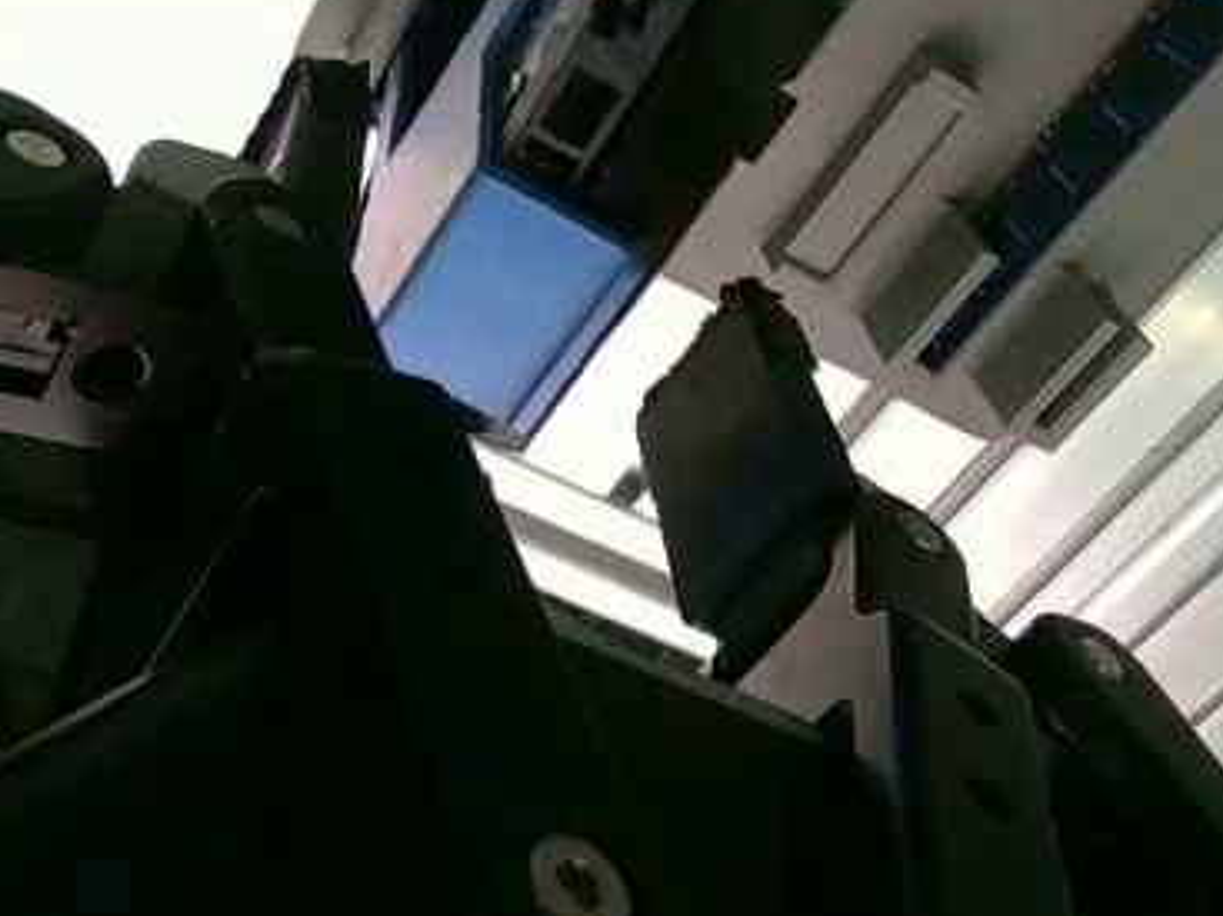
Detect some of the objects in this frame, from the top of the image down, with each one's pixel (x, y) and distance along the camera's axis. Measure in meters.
gray rectangular block: [948, 261]; 0.297 m
light blue plastic object: [511, 294]; 0.145 m

